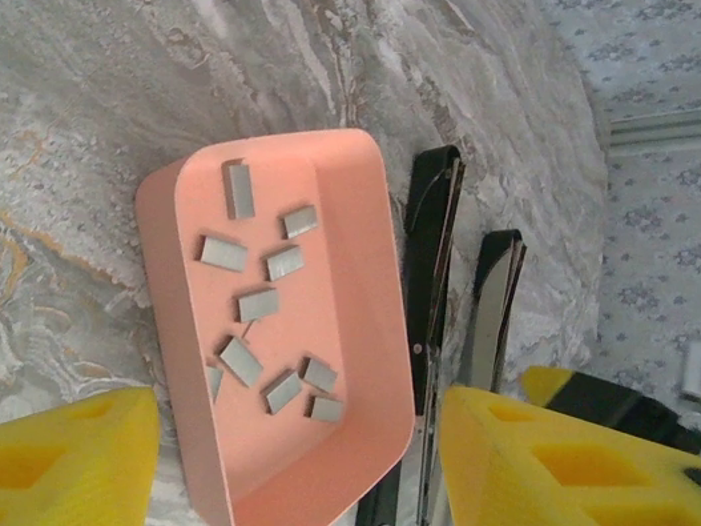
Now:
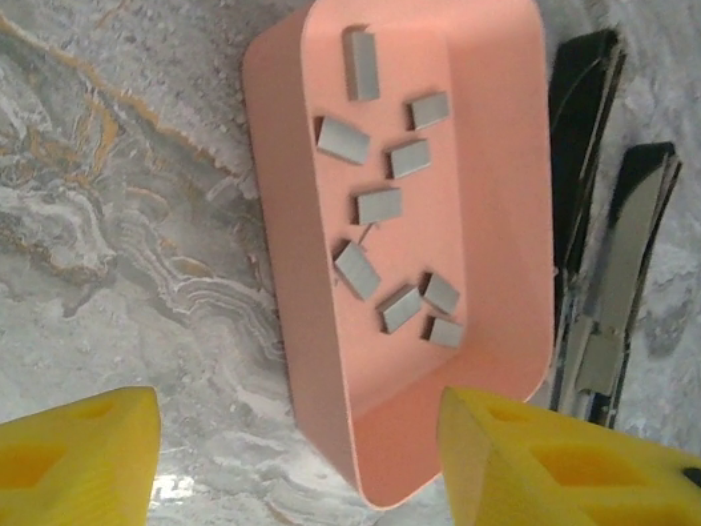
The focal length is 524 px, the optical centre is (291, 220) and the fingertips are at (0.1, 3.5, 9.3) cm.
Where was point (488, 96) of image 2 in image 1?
[348, 208]
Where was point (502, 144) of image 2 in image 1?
[361, 247]
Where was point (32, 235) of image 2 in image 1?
out of view
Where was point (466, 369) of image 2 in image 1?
[348, 440]
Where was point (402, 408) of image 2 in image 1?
[288, 480]
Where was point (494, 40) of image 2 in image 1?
[349, 165]
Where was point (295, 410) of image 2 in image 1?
[189, 491]
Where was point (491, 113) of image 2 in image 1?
[351, 222]
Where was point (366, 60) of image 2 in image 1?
[242, 186]
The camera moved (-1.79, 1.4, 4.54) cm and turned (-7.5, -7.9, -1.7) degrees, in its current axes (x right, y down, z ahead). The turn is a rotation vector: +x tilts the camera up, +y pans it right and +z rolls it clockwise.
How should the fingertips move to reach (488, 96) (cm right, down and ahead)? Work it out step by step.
Match in image 1: (348, 208)
Lens distortion: small
Without the rotation = (348, 208) rotated by (7.5, 7.9, 1.7) degrees = (425, 140)
Shift in x = 425 - 488 = -63 px
Pixels from centre = 425 - 291 = 134 px
Depth = (focal length * move right - pixels from centre * move ahead) / shift = (524 * (-1.79) - 134 * 4.54) / (-63) = (-937.96 - 608.36) / (-63) = -1546.32 / (-63) = 24.5 cm
Right of the camera: about 9.4 cm
Down from the camera: about -5.9 cm
From the fingertips = (right, down, depth) - fingertips = (9.4, -5.9, 24.5) - (0.1, 3.5, 9.3) = (9.3, -9.4, 15.2) cm
Between the fingers? no
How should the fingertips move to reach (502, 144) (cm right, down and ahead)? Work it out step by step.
Match in image 1: (361, 247)
Lens distortion: small
Without the rotation = (361, 247) rotated by (7.5, 7.9, 1.7) degrees = (437, 181)
Shift in x = 437 - 502 = -65 px
Pixels from centre = 437 - 291 = 146 px
Depth = (focal length * move right - pixels from centre * move ahead) / shift = (524 * (-1.79) - 146 * 4.54) / (-65) = (-937.96 - 662.84) / (-65) = -1600.8 / (-65) = 24.6 cm
Right of the camera = (x - centre x) * depth / focal length = (502 - 291) * 24.6 / 524 = 9.9 cm
Down from the camera = (y - centre y) * depth / focal length = (144 - 220) * 24.6 / 524 = -3.6 cm
From the fingertips = (right, down, depth) - fingertips = (9.9, -3.6, 24.6) - (0.1, 3.5, 9.3) = (9.8, -7.1, 15.3) cm
Between the fingers? no
